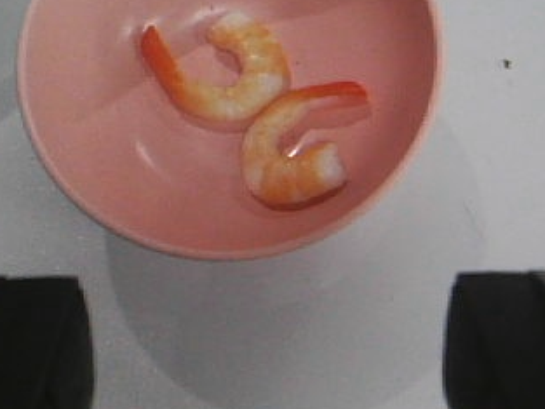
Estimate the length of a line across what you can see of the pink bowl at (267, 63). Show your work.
Physical size ≈ 13.2 cm
Endpoints: (20, 63), (439, 63)
Size in pixels = 439 - 20 = 419 px
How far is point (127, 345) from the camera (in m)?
0.30
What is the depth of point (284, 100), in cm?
31.3
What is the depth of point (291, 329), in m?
0.30
